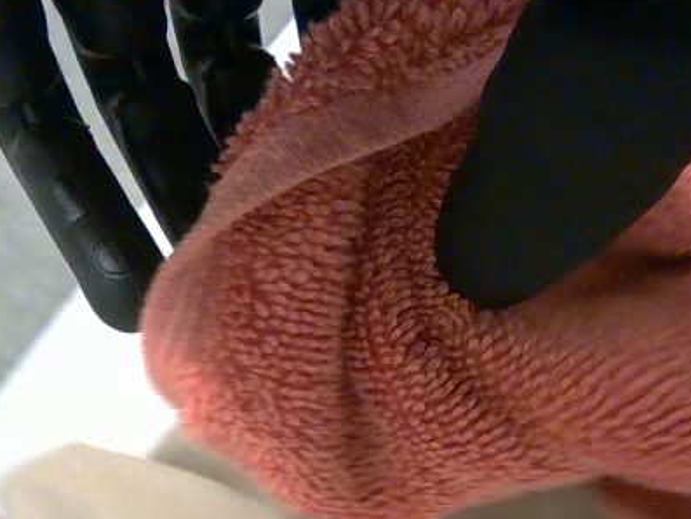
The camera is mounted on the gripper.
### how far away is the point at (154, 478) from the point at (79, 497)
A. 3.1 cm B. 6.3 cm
A

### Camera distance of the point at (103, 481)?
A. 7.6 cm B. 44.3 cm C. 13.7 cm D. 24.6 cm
D

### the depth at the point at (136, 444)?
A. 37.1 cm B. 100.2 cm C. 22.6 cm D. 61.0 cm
A

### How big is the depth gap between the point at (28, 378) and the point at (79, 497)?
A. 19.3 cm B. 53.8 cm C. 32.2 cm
C

